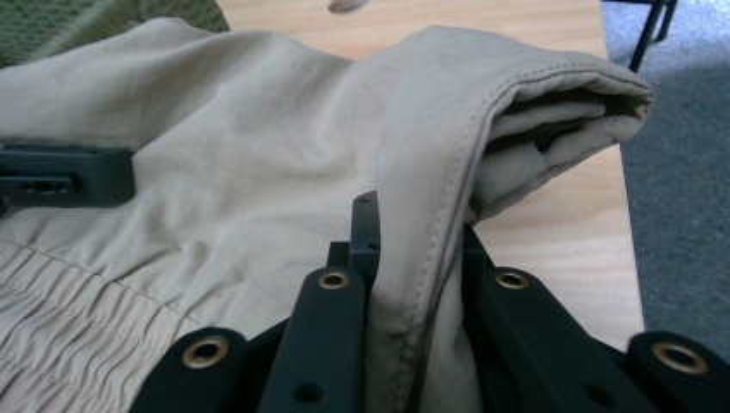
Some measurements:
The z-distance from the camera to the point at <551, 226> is 0.210 m.
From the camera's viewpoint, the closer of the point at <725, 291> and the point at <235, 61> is the point at <235, 61>.
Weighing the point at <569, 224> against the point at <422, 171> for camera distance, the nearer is the point at <422, 171>.
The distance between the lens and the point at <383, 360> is 0.070 m.
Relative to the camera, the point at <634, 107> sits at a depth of 0.089 m.
